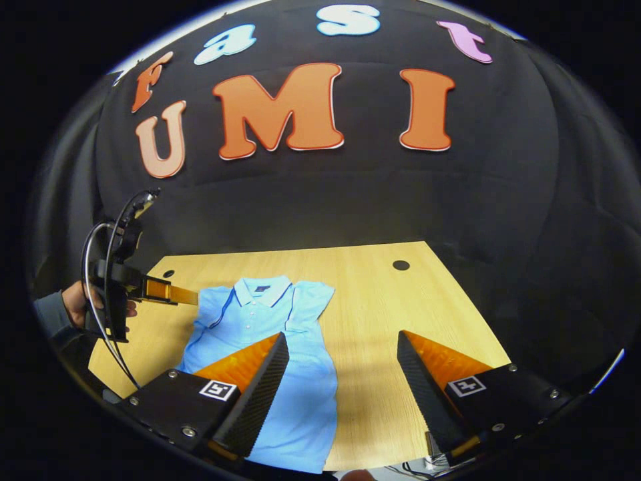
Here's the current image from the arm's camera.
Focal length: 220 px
Input: the depth at the shirt at (301, 367)? [m] Return JSON.
Output: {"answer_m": 0.325}
Input: Where along the depth axis is the spot at pixel (506, 222), counting from the camera? [m] Return JSON.
Output: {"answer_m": 0.519}
Input: Determine whether the spot at pixel (194, 235) is located at a distance greater than 0.6 m from the camera. Return JSON.
Output: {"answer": true}
Input: Need to know if the spot at pixel (376, 145) is further from the camera than the spot at pixel (191, 363). Return JSON.
Output: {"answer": true}
Input: Does the spot at pixel (316, 173) appear deeper in the image than the spot at pixel (426, 393)? Return JSON.
Output: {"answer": true}
